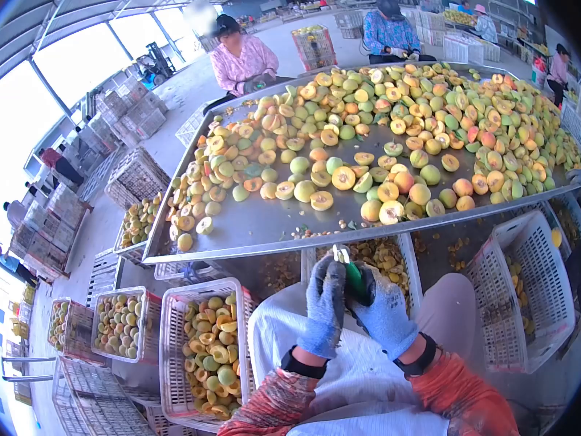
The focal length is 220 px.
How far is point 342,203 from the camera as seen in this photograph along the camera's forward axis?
2.061 feet

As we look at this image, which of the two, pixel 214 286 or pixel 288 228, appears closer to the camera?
pixel 288 228

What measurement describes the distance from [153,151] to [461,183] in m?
3.349

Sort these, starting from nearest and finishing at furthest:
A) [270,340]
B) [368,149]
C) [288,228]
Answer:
1. [270,340]
2. [288,228]
3. [368,149]

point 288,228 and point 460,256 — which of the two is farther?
point 460,256

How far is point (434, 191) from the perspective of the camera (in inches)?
22.29

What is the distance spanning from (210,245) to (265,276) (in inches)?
15.66

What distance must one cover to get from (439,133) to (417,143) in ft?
0.439

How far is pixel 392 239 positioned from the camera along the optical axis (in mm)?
788

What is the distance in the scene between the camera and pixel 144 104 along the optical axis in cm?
314.8

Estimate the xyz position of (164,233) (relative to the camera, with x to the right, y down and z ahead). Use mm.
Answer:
(-495, 60, 776)

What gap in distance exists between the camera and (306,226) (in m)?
0.618

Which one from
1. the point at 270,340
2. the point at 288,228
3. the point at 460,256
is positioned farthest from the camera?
the point at 460,256

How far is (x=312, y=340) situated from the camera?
26.4 cm

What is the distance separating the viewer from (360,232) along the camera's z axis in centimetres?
50.3

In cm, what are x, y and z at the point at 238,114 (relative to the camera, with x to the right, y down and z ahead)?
(-31.5, -64.2, 124.9)

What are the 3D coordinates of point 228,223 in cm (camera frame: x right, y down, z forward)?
(-20.6, 1.7, 72.6)

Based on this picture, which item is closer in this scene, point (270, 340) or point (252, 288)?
point (270, 340)

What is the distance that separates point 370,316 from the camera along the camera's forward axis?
9.96 inches

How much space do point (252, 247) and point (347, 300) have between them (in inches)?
13.36

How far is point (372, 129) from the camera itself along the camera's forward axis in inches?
31.28

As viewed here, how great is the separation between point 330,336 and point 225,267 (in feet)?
2.592

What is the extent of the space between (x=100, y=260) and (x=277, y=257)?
162.3cm
